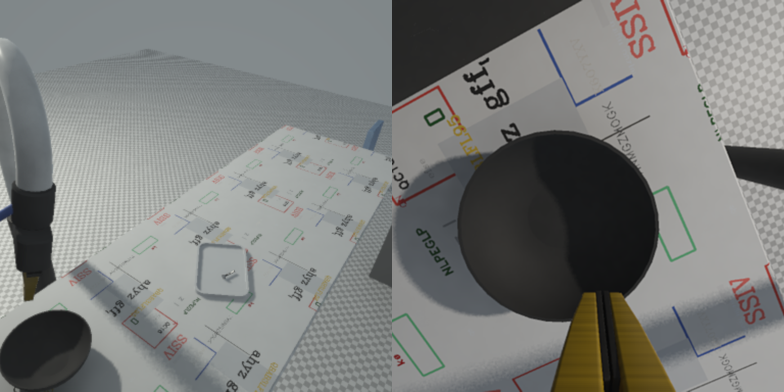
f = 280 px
viewer distance to the bowl at (557, 224): 27.9 centimetres
viewer distance to pixel (426, 343): 30.3 centimetres
viewer distance to pixel (436, 324): 29.9 centimetres
viewer distance to pixel (404, 14): 14.8 centimetres
viewer distance to pixel (426, 202): 27.1 centimetres
viewer distance to pixel (674, 366): 32.6 centimetres
camera proximity pixel (720, 126) vs pixel (650, 30): pixel (650, 30)
the bowl at (557, 224) distance from pixel (720, 126): 105.9 centimetres
